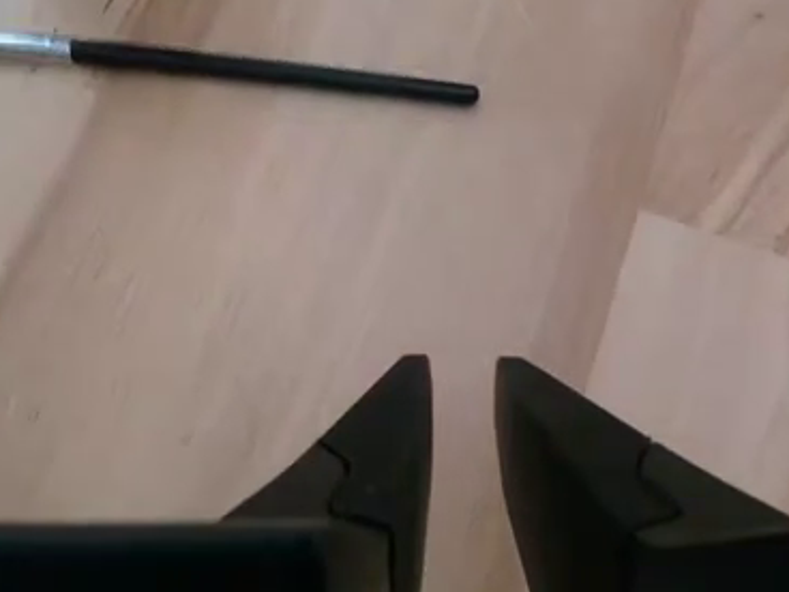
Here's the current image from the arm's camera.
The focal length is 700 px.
Q: how far are the fingertips from the dark-handled paintbrush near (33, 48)? Answer: 0.153 metres.
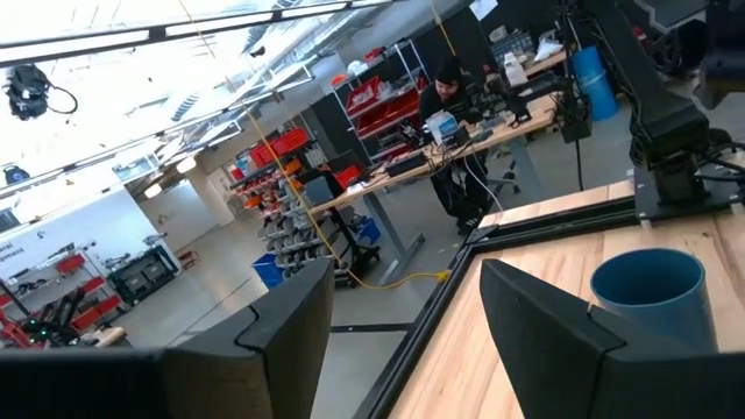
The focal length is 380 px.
Q: how far are the fingertips from the dark cup? Answer: 0.378 metres.
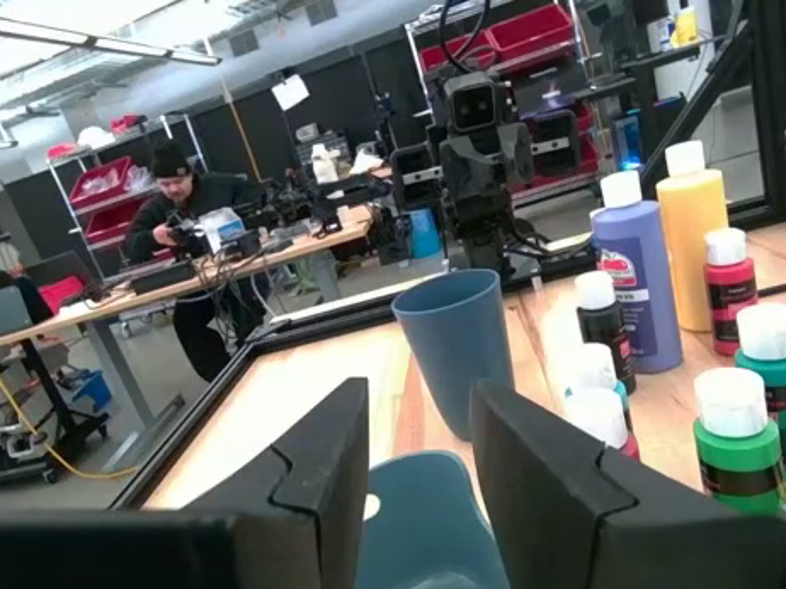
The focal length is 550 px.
Q: how far are the fingertips from the white cap near (729, 388)? Answer: 0.212 metres.
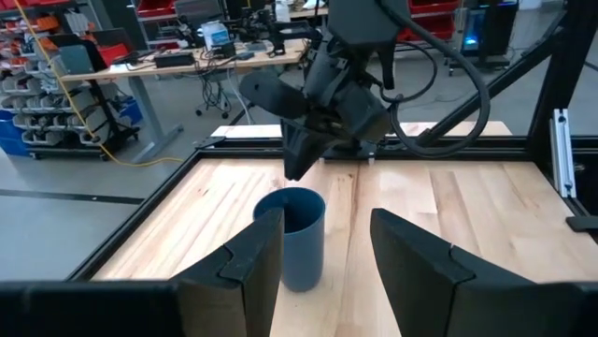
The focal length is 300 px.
Q: how far are the fingertips from the blue cup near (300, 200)? Answer: 0.293 metres.
